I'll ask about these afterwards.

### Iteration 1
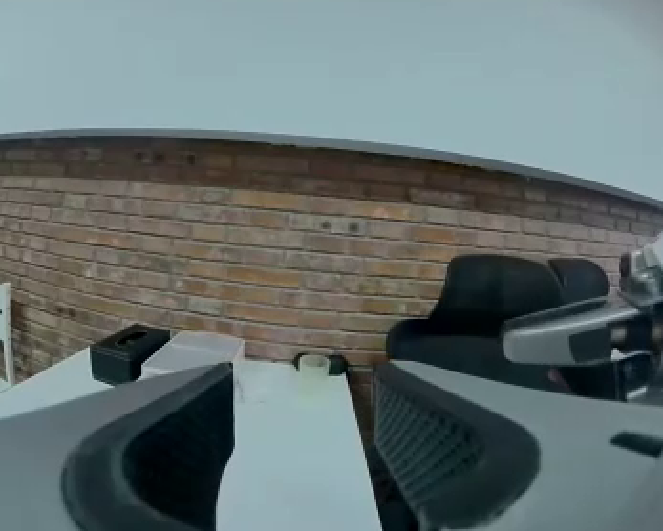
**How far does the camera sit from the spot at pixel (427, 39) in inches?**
25.9 in.

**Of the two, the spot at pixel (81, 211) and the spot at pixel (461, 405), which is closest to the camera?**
The spot at pixel (461, 405).

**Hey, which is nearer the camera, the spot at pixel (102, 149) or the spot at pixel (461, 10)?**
The spot at pixel (461, 10).

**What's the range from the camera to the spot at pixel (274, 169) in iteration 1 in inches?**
32.2 in.


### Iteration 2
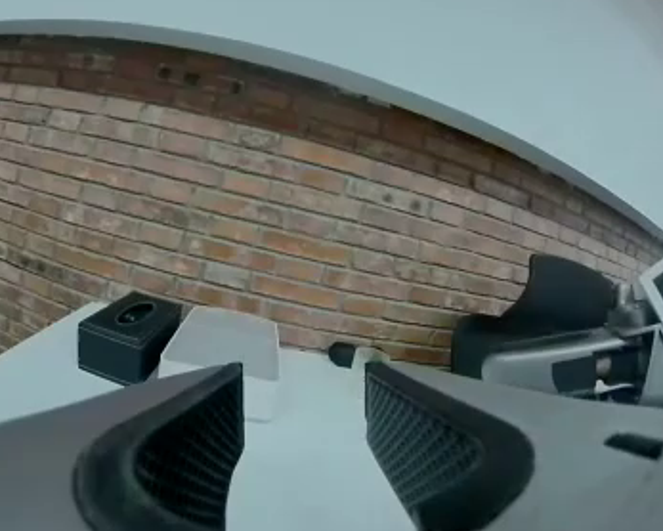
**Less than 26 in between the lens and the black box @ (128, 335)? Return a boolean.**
True

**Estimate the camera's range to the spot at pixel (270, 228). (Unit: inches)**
26.8 in.

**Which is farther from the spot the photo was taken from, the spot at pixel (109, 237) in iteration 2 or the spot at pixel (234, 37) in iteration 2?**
The spot at pixel (109, 237) in iteration 2.

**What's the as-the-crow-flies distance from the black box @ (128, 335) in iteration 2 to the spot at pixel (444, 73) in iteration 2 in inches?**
32.1 in.

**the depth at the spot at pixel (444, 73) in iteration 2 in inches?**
21.4 in.

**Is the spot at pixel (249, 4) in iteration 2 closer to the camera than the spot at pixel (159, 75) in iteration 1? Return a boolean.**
True

